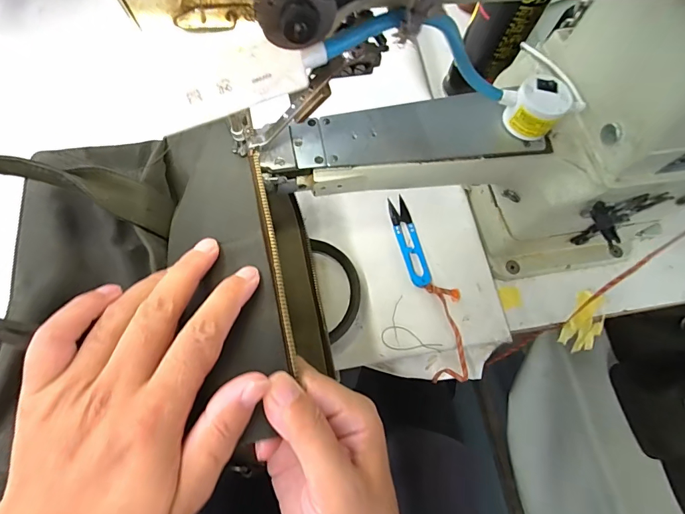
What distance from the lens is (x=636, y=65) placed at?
0.268m

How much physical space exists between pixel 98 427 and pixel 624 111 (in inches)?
14.36

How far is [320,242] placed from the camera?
1.268ft

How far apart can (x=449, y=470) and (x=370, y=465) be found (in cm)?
30.0

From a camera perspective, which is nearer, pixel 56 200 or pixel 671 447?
pixel 56 200

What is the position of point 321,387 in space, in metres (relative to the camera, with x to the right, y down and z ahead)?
(-0.012, 0.073, 0.220)

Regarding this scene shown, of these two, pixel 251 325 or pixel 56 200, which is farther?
pixel 56 200

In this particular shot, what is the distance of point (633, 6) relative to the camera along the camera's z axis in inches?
10.52

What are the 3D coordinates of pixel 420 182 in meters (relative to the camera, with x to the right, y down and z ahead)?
(0.061, -0.059, 0.307)

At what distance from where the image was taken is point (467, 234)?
0.418 metres

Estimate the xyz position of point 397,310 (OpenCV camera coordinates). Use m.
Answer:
(0.054, 0.052, 0.385)

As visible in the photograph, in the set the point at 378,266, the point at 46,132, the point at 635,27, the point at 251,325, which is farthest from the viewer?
the point at 46,132

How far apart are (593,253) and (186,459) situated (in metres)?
0.439

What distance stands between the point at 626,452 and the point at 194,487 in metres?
0.633

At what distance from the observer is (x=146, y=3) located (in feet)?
0.450

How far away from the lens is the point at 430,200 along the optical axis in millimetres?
426

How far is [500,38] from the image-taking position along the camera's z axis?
0.410 metres

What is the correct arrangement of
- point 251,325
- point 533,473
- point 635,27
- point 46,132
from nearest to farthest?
point 251,325 < point 635,27 < point 46,132 < point 533,473

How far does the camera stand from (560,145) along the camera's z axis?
308 mm

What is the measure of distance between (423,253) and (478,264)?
2.27 inches

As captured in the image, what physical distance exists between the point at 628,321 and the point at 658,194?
0.304 meters

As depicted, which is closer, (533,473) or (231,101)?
(231,101)

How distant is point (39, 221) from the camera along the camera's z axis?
26.6cm
